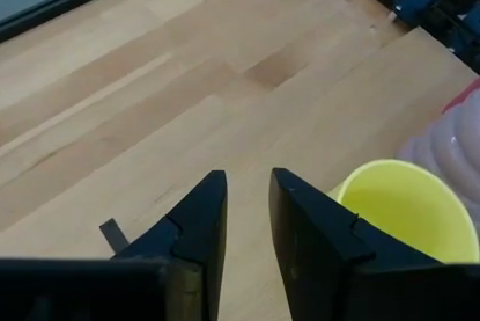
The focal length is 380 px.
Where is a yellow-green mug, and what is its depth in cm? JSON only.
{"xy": [392, 192], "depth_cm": 25.4}
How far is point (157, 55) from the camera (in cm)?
54.7
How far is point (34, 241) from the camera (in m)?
0.409
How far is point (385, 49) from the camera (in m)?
0.406
